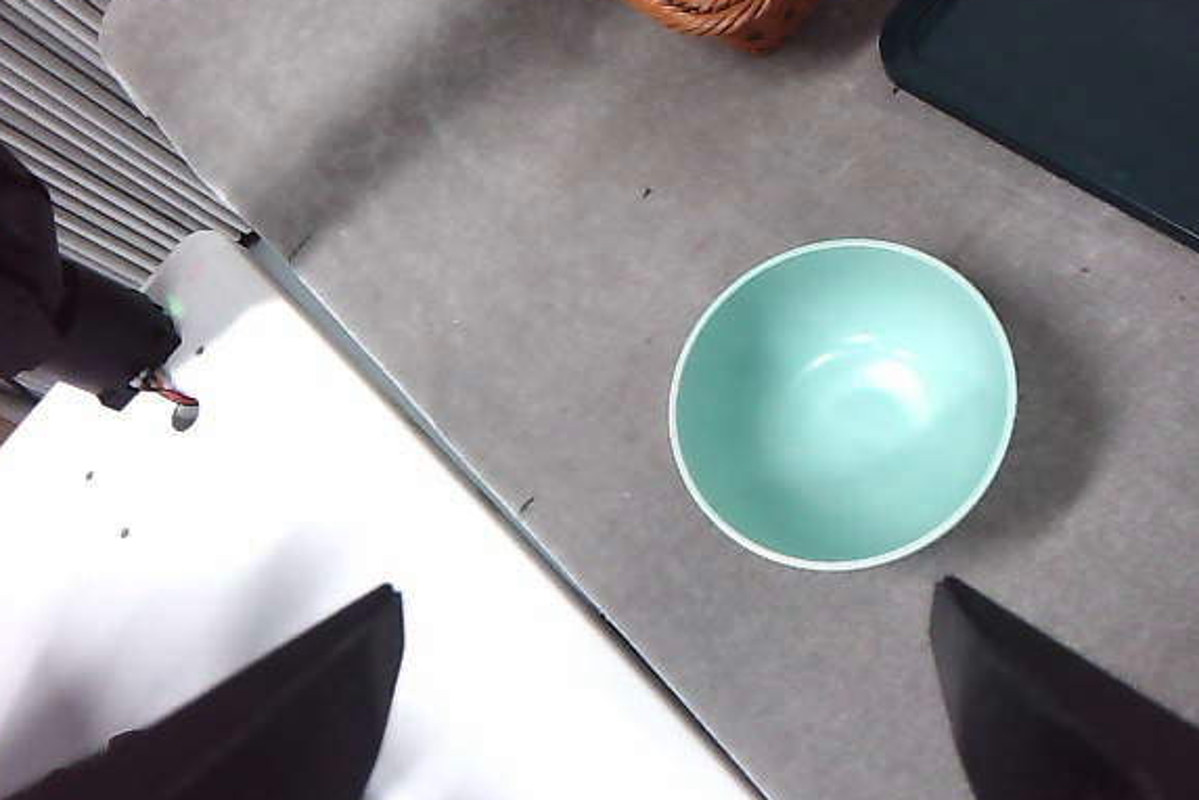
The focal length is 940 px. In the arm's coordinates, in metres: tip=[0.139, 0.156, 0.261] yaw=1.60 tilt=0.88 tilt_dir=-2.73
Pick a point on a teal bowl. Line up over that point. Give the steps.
Teal bowl: pixel (844, 405)
Where the gripper would land: (950, 738)
Gap right in the image ≈ -0.025 m
Gap up in the image ≈ 0.123 m
Image right, in the arm's axes = (cos(yaw), sin(yaw)) = (cos(1.60), sin(1.60)) = (-0.029, 1.000)
Image up, in the arm's axes = (-sin(yaw), cos(yaw)) = (-1.000, -0.029)
Move = gap right × image right + gap up × image up = -0.025 × (-0.029, 1.000) + 0.123 × (-1.000, -0.029) = (-0.122, -0.029) m
Target = tip + move = (0.139, 0.156) + (-0.122, -0.029) = (0.017, 0.127) m
Distance to move = √((-0.122)² + (-0.029)²) = 0.125 m
Lined up already (within 0.02 m)? 0.125 ≥ 0.02, so no
